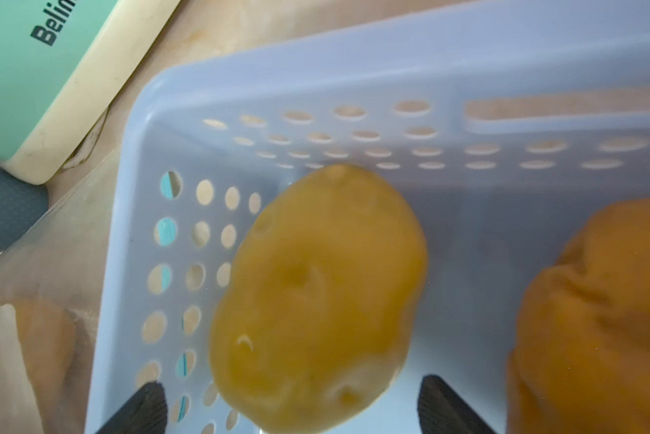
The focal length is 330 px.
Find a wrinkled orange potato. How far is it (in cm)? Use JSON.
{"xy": [312, 323], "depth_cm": 9.3}
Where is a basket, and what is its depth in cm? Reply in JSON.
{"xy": [361, 95], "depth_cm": 7.5}
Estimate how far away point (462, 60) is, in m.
0.061
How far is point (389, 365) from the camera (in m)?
0.100
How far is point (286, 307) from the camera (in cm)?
9.7
